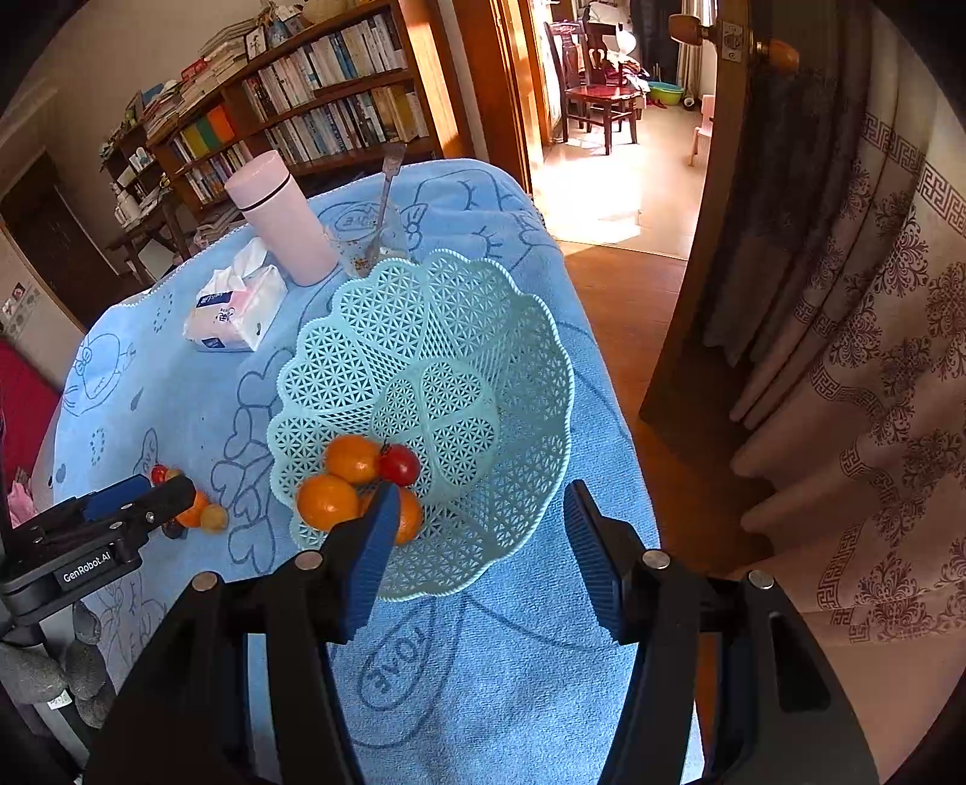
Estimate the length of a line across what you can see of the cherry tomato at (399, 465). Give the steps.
Actual span: about 2.8 cm
Edge pixels: (380, 457), (419, 473)
Span in the image = sqrt((419 - 380)^2 + (473 - 457)^2) = 42 px
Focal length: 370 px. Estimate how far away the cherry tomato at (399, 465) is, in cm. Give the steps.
Distance = focal length * actual span / span in the image = 370 * 2.8 / 42 = 24.7 cm
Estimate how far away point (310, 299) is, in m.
0.36
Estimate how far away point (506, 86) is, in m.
0.86
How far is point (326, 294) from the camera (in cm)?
35.8
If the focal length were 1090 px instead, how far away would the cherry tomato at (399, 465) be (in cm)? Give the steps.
Distance = focal length * actual span / span in the image = 1090 * 2.8 / 42 = 72.7 cm
